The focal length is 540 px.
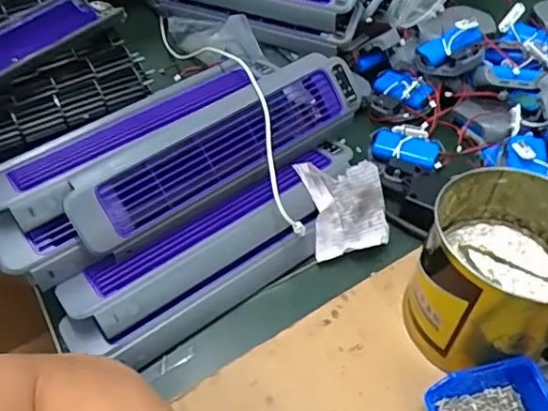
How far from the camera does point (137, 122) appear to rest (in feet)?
1.697

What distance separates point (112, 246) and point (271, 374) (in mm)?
166

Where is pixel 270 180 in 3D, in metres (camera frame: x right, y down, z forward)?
(-0.003, -0.023, 0.501)

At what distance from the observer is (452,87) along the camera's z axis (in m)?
0.616

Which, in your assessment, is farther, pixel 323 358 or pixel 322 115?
pixel 322 115

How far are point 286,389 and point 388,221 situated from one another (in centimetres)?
19.0

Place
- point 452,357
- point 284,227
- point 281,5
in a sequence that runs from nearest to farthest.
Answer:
point 452,357
point 284,227
point 281,5

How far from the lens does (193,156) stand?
468mm

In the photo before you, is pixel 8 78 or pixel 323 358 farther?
pixel 8 78

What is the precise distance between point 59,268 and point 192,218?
116 mm

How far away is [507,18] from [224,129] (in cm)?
43.7

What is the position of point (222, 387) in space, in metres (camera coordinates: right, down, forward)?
(-0.041, 0.145, 0.434)

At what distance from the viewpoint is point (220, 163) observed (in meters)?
0.479

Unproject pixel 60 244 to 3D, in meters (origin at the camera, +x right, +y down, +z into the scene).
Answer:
(-0.176, 0.032, 0.446)

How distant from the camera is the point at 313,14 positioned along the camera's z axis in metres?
0.606

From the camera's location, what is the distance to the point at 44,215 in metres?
0.440

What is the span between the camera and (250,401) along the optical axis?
0.426 meters

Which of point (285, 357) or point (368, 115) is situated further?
point (368, 115)

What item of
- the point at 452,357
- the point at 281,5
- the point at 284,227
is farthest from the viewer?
the point at 281,5

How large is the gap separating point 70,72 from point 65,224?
8.67 inches

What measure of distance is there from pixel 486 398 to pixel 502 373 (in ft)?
0.073

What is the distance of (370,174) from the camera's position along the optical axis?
0.495m

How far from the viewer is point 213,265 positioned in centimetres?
46.5
